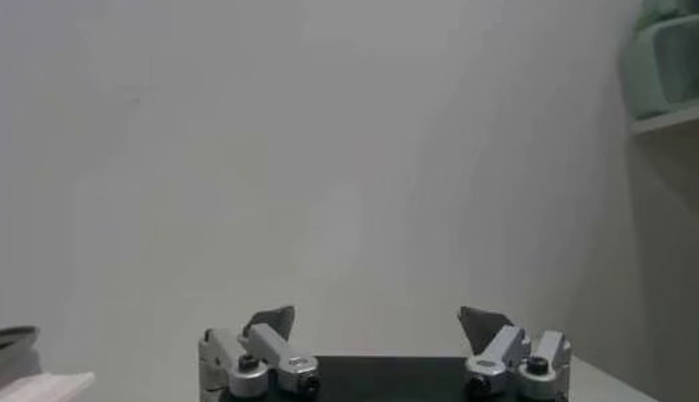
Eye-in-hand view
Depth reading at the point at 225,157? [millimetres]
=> From the lens, the point at 225,157 is about 623 millimeters away.
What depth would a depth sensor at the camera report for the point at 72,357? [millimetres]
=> Judging by eye, the point at 72,357 is 592 millimeters from the camera.
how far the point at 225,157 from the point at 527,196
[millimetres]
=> A straight line from the point at 225,157 to the point at 527,196 would be 472 millimeters long.
